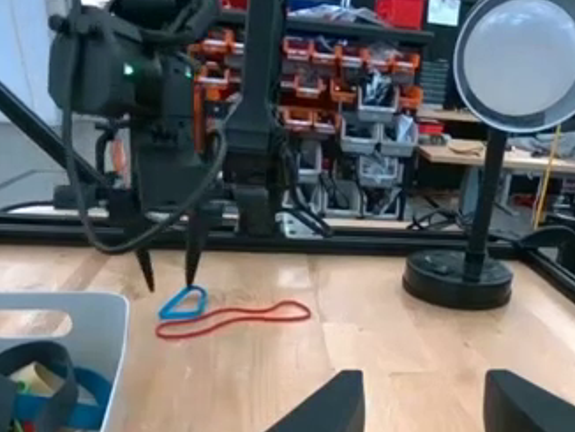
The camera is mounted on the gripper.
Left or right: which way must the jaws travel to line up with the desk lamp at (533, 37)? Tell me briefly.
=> Looks like right.
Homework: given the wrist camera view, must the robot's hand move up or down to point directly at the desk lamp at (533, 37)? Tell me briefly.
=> Should be up.
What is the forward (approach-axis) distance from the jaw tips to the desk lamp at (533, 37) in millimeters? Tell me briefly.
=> Around 403 millimeters forward.
